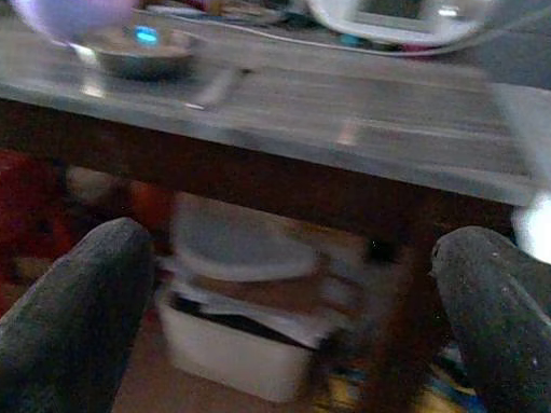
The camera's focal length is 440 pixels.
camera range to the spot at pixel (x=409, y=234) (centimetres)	39.0
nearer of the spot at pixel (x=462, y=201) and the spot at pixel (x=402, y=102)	spot at pixel (x=462, y=201)
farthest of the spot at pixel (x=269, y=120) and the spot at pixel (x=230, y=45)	spot at pixel (x=230, y=45)
